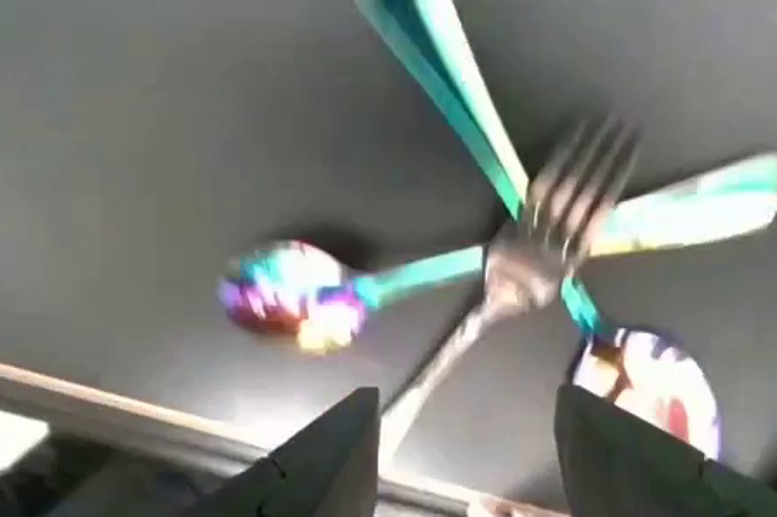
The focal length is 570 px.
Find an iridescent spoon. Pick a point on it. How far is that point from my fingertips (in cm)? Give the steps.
Where the fingertips would meet: at (465, 413), depth: about 10.9 cm
Iridescent spoon: at (635, 366), depth: about 18.7 cm
Ahead = object depth - fingertip depth = 18.7 - 10.9 = 7.8 cm
Right of the fingertips: about 6.4 cm
Down from the fingertips: about -0.2 cm
Distance = sqrt(ahead^2 + right^2 + down^2) = sqrt(7.8^2 + 6.4^2 + (-0.2)^2) = 10.1 cm
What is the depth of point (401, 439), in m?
0.221
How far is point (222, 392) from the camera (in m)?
0.219
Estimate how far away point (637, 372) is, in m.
0.187
